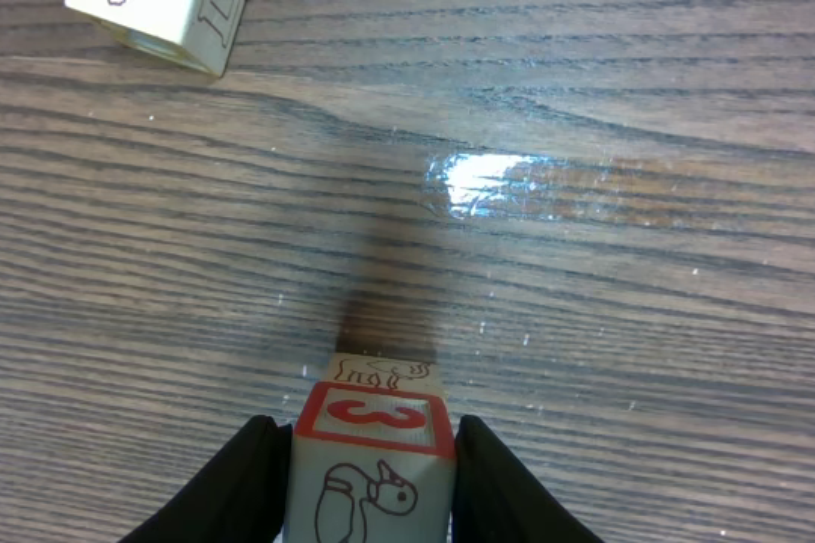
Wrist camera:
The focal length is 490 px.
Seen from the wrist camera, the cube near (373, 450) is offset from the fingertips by 0.2 in right.
